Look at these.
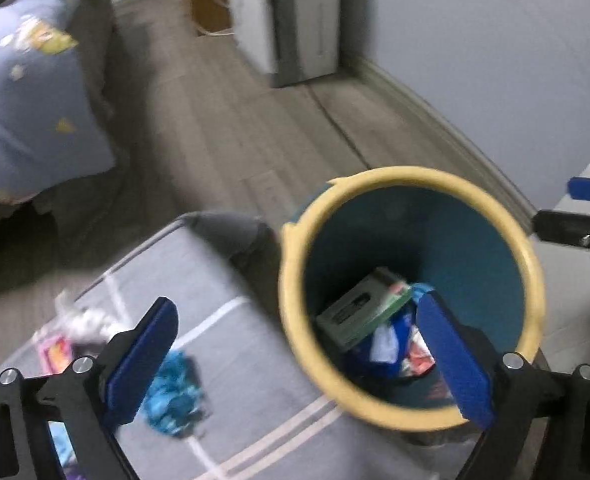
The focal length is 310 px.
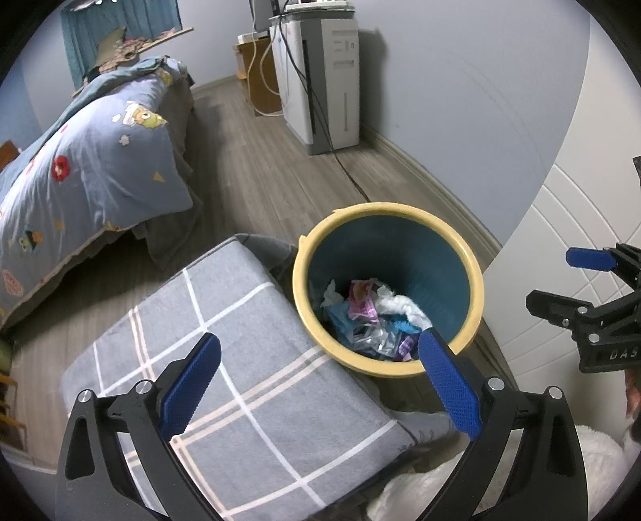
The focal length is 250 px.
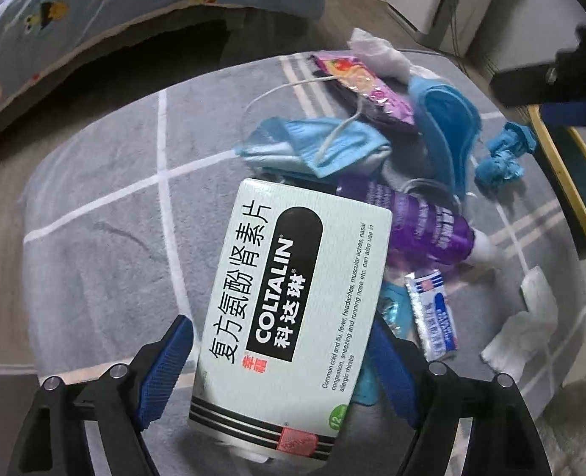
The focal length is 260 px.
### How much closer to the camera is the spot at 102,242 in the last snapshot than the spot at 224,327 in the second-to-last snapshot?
6.8 inches

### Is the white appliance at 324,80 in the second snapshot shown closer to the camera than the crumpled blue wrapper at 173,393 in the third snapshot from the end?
no

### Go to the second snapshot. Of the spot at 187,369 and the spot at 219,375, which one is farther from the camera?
the spot at 219,375

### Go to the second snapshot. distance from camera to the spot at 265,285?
13.4 inches

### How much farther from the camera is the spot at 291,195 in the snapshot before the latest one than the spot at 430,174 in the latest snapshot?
25.0 inches

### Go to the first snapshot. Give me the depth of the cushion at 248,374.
9.7 inches

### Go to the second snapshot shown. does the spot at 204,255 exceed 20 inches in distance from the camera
no

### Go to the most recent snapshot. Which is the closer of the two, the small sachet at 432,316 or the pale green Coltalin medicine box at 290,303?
the pale green Coltalin medicine box

